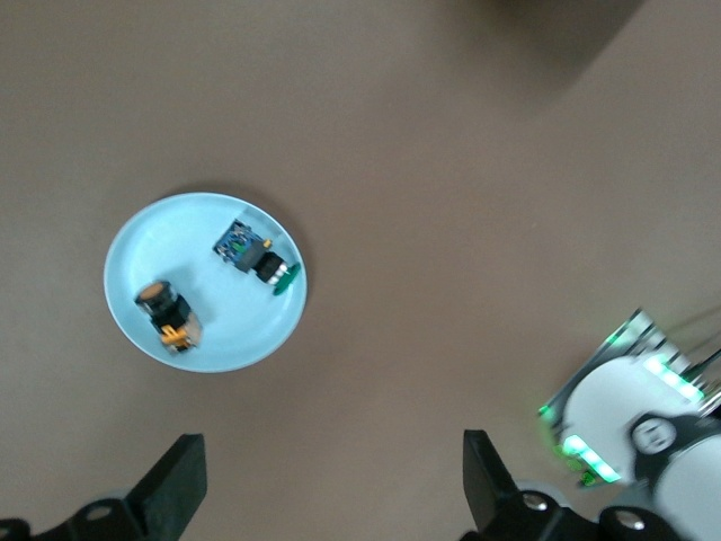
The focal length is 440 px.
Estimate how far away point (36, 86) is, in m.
0.35
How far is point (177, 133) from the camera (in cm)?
38.5
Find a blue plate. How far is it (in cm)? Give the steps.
Pixel: (166, 241)
Edge pixels: (105, 282), (306, 282)
Span in pixels = 306 − 105 = 201 px
Physical span ≈ 18.6 cm
Depth = focal length × physical span ÷ span in pixels = 440 × 18.6 ÷ 201 = 40.7 cm
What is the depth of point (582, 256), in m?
0.53
